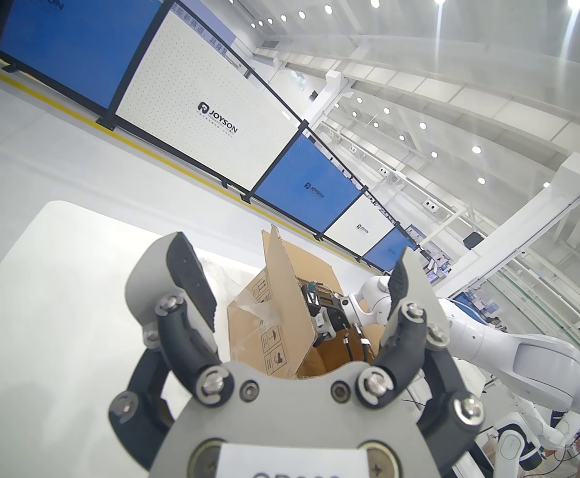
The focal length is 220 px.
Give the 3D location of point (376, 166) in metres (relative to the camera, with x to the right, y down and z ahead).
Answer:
(2.534, -2.268, 6.691)

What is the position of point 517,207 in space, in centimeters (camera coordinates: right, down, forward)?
(575.3, -81.8, 522.1)

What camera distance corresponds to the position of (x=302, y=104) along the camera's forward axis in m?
6.27

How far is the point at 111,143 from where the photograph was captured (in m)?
1.68

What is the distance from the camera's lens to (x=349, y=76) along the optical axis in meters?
5.95

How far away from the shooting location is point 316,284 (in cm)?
48.8

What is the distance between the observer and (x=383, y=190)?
6.67 meters

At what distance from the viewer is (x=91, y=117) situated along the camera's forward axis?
1716mm

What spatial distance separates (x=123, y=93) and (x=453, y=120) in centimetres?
702.1

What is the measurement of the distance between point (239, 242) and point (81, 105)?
179.0 cm

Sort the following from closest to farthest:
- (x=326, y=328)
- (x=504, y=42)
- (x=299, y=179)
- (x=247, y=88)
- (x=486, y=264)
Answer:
(x=326, y=328) < (x=247, y=88) < (x=299, y=179) < (x=504, y=42) < (x=486, y=264)

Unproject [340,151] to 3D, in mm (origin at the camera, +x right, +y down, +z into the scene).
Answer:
(1450, -2826, 6889)

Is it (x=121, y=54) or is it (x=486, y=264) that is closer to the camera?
(x=121, y=54)

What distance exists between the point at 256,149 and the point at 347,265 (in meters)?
2.51

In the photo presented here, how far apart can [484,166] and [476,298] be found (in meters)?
3.52

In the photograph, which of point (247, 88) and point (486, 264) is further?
point (486, 264)

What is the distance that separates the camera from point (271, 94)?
6.977 feet

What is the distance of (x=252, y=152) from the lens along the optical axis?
243.7 cm

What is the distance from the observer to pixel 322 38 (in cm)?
619.8

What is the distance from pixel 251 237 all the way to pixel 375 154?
240.45 inches

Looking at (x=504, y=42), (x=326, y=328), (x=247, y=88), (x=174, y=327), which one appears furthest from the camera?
(x=504, y=42)

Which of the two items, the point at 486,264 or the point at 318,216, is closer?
the point at 318,216

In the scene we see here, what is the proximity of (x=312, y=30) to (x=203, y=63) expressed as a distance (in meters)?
6.68
